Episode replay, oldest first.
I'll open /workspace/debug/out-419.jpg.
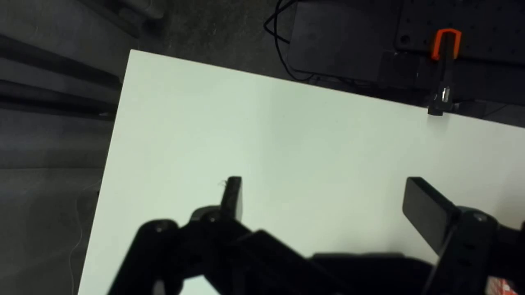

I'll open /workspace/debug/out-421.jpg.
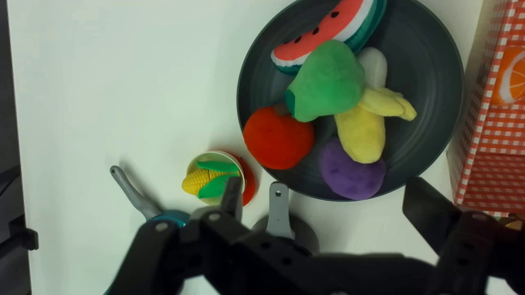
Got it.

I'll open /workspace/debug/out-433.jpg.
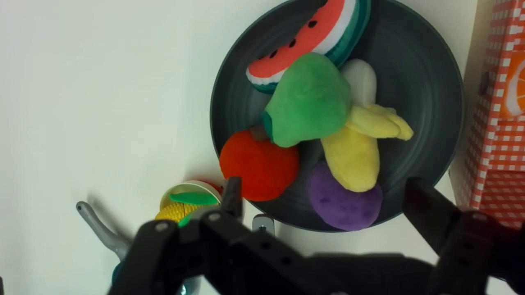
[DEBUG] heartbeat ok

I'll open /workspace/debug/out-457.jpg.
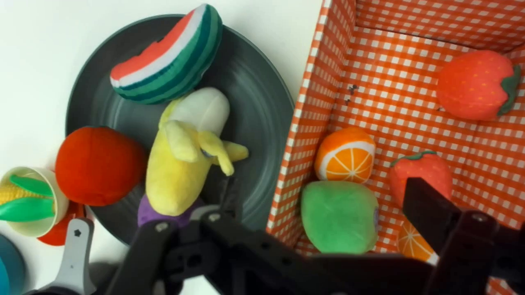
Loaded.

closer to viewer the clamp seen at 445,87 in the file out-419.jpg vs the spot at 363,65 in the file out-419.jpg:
The clamp seen at 445,87 in the file out-419.jpg.
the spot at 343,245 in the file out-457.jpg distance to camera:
229 mm.
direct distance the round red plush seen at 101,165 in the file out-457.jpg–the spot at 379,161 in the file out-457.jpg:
265 mm.
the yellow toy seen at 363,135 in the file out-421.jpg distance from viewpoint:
302 mm.
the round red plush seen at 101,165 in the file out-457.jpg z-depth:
279 mm.
